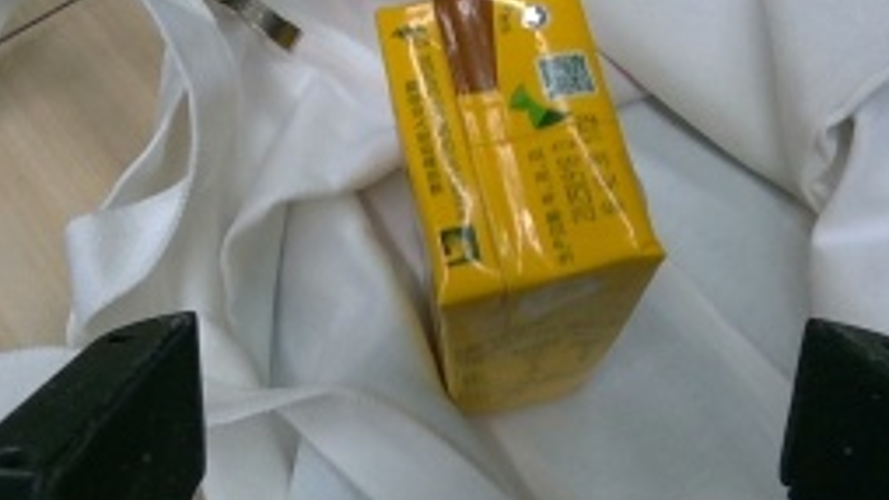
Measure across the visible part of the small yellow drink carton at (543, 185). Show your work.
Actual span ≈ 3.8 cm
Edges: (420, 210), (633, 168)
Span in the image = √((633 − 420)² + (210 − 168)²) = 217 px
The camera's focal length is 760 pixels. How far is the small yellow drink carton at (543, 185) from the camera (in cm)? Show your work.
Depth = focal length × actual span / span in the image = 760 × 3.8 / 217 = 13.3 cm
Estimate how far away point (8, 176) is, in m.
0.25
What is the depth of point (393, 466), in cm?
19.0
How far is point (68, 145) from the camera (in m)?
0.26
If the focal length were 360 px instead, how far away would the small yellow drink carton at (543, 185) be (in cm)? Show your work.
Depth = focal length × actual span / span in the image = 360 × 3.8 / 217 = 6.3 cm
